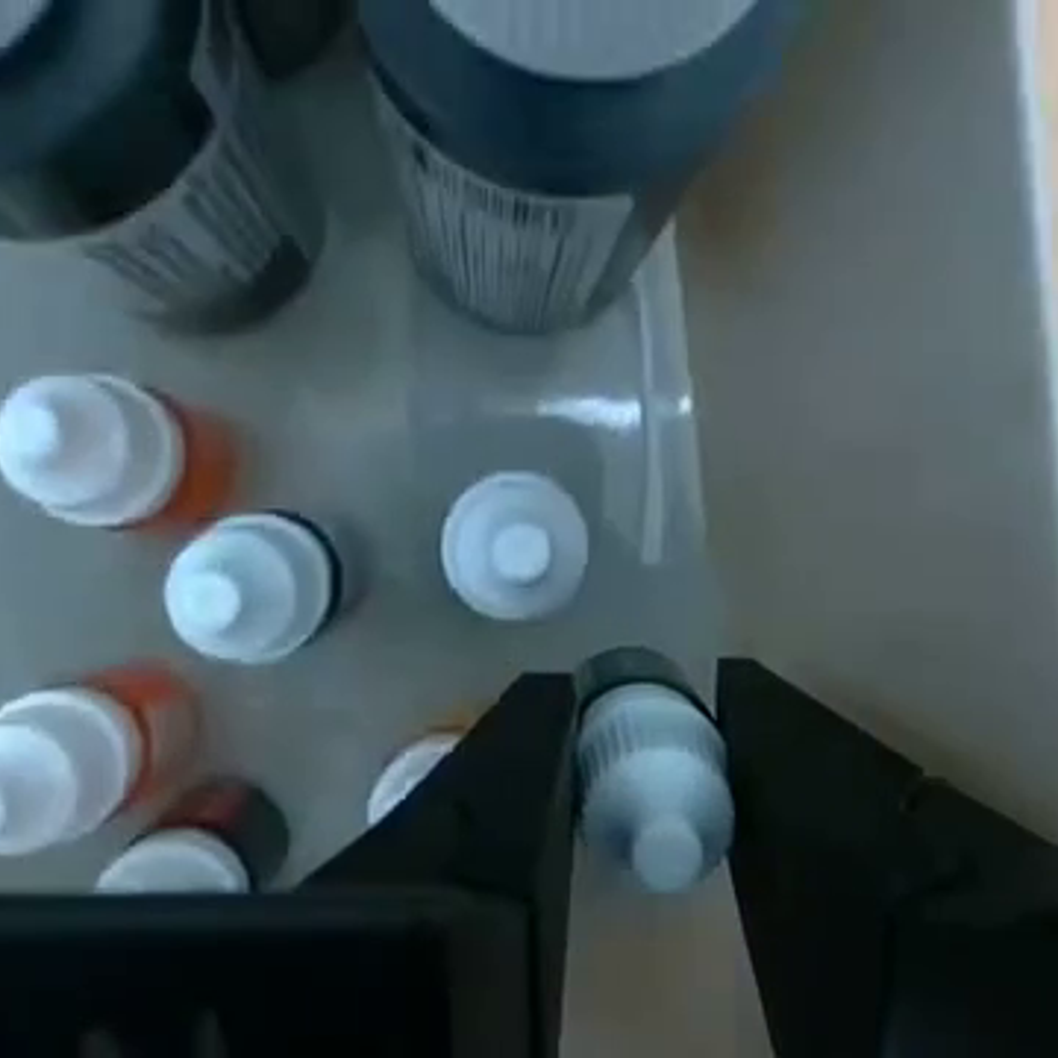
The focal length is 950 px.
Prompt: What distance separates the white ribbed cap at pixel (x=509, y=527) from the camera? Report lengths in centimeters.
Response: roughly 11cm

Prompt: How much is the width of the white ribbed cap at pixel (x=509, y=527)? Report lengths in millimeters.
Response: roughly 17mm

